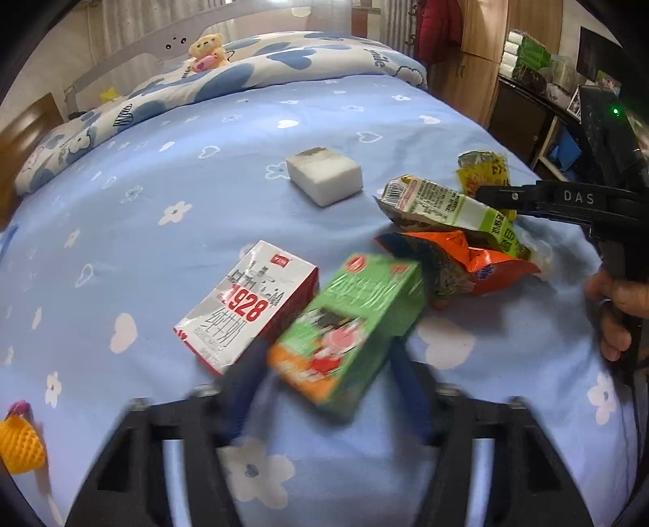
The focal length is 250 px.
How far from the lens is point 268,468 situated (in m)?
0.097

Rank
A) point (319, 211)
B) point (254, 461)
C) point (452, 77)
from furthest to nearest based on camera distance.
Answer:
point (452, 77) → point (319, 211) → point (254, 461)

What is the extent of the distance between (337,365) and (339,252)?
8.8cm

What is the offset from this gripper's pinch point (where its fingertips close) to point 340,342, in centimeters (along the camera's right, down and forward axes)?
(0.5, -0.9, -2.4)

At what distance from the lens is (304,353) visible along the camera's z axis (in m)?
0.108

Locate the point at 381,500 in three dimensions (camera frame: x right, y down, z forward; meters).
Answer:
(0.024, 0.099, 0.085)

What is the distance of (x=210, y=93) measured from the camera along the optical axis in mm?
508

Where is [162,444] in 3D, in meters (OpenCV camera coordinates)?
(-0.058, 0.056, 0.062)

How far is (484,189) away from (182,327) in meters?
0.214

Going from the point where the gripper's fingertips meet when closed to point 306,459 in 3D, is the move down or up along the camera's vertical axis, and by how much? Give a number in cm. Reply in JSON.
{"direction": "down", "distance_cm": 4.6}

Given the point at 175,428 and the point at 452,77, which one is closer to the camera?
the point at 175,428

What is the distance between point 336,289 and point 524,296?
12.5cm

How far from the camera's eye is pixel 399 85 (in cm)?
46.0

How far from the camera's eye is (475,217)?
121 mm

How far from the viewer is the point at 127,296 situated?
0.165 meters

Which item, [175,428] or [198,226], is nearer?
[175,428]

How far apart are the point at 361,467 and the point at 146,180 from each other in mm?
395

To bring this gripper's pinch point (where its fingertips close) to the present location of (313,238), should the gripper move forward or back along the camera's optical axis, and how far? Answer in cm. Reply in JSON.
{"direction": "forward", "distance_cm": 5.0}

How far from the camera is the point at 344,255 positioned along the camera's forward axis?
0.168m

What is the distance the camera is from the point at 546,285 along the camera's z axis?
0.139 metres

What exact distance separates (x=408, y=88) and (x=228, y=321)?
0.608 meters

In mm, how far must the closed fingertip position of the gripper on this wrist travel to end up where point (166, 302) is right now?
123

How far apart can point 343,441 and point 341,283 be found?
0.077 metres

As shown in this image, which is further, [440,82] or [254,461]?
[440,82]

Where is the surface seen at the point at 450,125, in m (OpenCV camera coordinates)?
(0.178, -0.229, 0.299)

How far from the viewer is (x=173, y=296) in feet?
0.539

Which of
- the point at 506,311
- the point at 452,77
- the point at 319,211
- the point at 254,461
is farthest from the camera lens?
the point at 452,77
